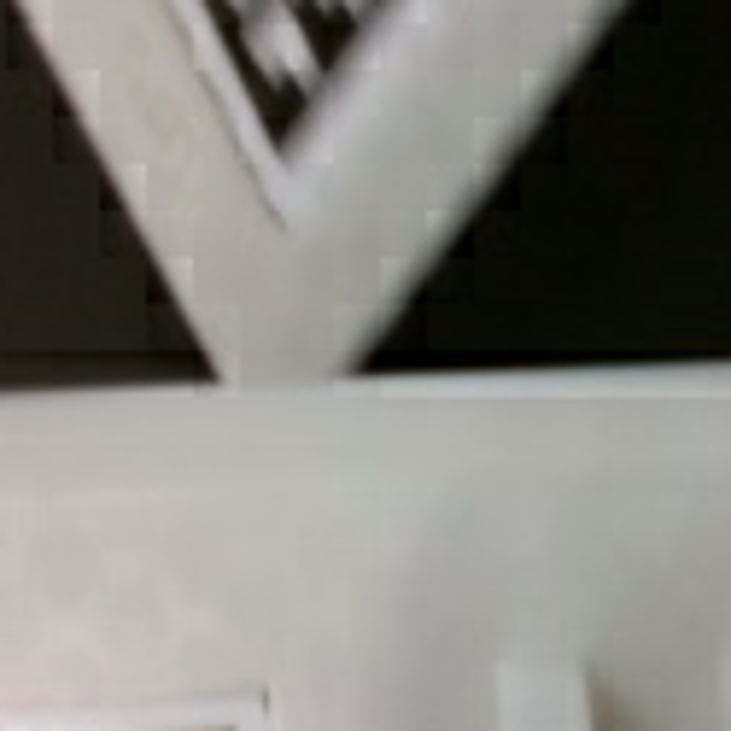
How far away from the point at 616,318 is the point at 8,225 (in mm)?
78

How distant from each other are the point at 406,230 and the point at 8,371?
0.056 meters

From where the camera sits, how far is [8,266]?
0.411 ft

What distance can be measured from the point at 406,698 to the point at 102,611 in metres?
0.034

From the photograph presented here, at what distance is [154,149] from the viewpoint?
107 millimetres

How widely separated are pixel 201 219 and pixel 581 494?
4.6 cm

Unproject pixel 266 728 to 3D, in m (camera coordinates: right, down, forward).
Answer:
(-0.011, 0.023, 0.107)

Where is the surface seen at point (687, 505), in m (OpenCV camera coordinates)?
(0.035, 0.009, 0.097)

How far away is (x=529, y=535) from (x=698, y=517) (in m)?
0.019

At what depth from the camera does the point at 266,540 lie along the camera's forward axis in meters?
0.102

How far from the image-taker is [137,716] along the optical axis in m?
0.108

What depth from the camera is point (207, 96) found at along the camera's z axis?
0.345ft

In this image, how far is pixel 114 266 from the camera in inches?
4.87

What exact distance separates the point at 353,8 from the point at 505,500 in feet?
0.112

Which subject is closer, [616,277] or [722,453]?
[722,453]

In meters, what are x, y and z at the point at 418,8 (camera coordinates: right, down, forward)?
(0.006, -0.022, 0.100)

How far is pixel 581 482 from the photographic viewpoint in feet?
0.320

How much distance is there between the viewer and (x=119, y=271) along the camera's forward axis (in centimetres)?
12.4

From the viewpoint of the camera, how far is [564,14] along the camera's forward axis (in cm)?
9.8
